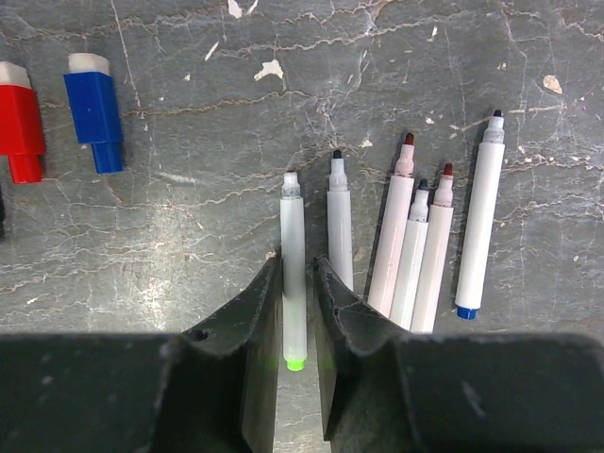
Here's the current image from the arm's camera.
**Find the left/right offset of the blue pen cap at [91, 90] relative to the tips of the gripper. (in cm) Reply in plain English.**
With respect to the gripper tips, the lateral displacement of the blue pen cap at [91, 90] is 7 cm left.

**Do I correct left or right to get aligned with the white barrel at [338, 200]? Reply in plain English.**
In the photo, the white barrel at [338, 200] is found to the right of the gripper.

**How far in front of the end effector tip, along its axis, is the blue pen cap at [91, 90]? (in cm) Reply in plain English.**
Along the gripper's pointing direction, the blue pen cap at [91, 90] lies ahead of the fingertips by 3 cm.

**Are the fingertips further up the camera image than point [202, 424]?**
Yes.

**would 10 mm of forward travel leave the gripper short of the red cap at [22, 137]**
yes

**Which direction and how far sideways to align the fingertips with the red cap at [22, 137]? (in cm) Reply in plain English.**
Relative to the jaws, the side-to-side position of the red cap at [22, 137] is 10 cm left.

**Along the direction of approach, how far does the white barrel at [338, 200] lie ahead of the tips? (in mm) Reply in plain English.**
The forward distance from the fingertips along the approach axis to the white barrel at [338, 200] is 16 mm.

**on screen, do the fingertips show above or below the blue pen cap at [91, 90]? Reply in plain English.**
The fingertips appear below the blue pen cap at [91, 90] in the image.

